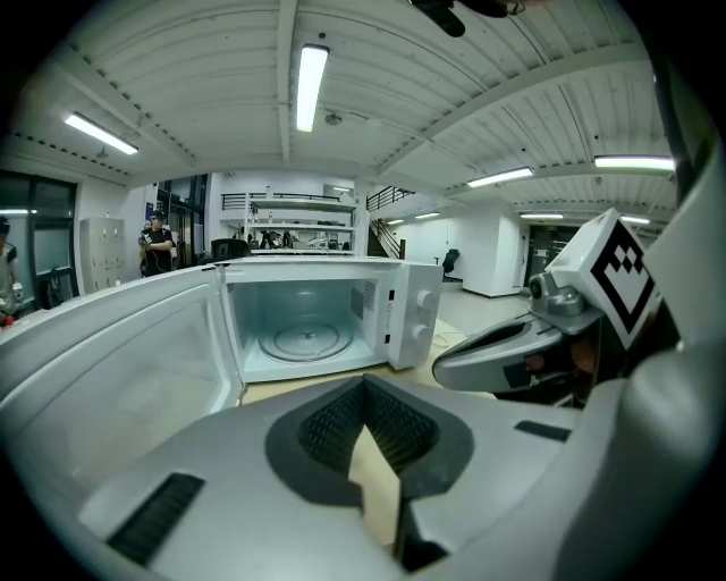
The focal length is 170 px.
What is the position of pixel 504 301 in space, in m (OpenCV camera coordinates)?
(4.061, 0.211, 4.039)

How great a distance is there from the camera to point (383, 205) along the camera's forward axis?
17.525 feet

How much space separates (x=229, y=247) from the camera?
100.3cm

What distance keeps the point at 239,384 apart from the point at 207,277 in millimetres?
214

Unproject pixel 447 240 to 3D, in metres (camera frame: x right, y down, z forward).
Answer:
(2.876, -1.796, 5.218)

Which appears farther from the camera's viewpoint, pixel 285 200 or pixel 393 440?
pixel 285 200

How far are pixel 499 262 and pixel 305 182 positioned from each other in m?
5.918

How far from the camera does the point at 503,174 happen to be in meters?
1.955

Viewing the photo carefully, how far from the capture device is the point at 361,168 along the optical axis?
3170mm

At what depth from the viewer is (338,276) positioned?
0.996 ft

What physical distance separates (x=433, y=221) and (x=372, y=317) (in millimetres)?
6262

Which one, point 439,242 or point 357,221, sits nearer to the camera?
point 357,221

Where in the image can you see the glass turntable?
[301,340]

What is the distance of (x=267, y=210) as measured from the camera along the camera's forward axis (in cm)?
268.6

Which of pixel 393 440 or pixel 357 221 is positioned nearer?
pixel 393 440

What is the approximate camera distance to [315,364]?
34.1cm

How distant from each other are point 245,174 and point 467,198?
6467mm

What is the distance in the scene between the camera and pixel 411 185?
3.608m
